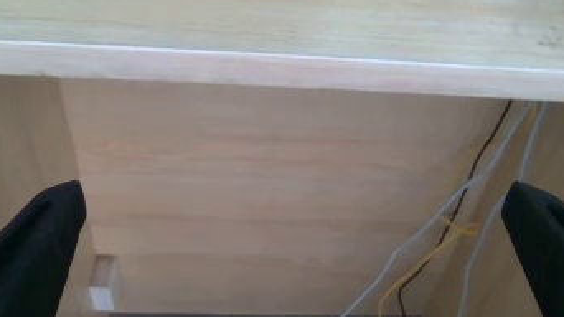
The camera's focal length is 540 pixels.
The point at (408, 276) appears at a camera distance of 45.1 inches.
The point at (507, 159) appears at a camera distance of 35.7 inches.
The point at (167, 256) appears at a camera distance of 41.7 inches.
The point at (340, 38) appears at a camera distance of 11.1 inches.
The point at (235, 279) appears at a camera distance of 44.3 inches.
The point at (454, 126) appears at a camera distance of 36.0 inches.
